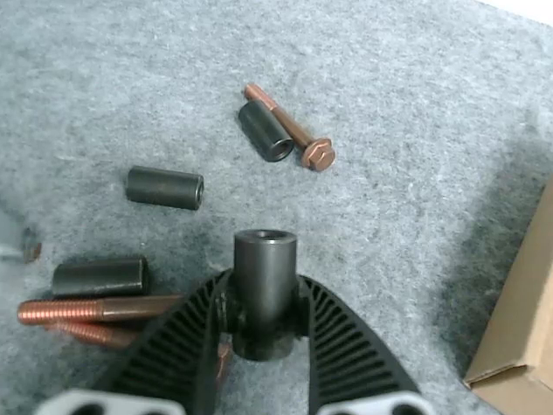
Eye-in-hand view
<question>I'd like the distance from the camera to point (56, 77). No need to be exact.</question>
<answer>23 cm</answer>
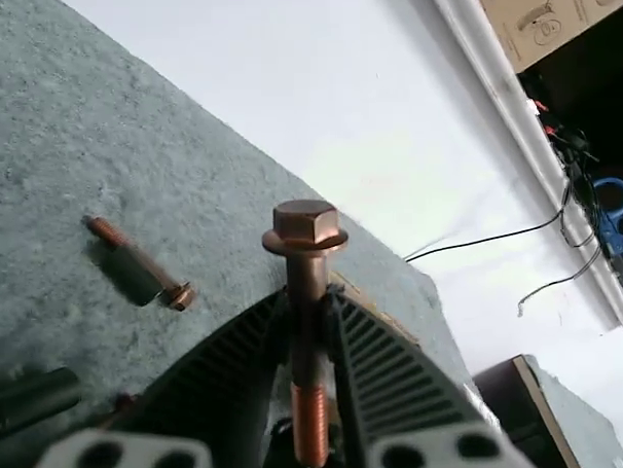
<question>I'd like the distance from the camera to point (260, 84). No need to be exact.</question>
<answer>49 cm</answer>
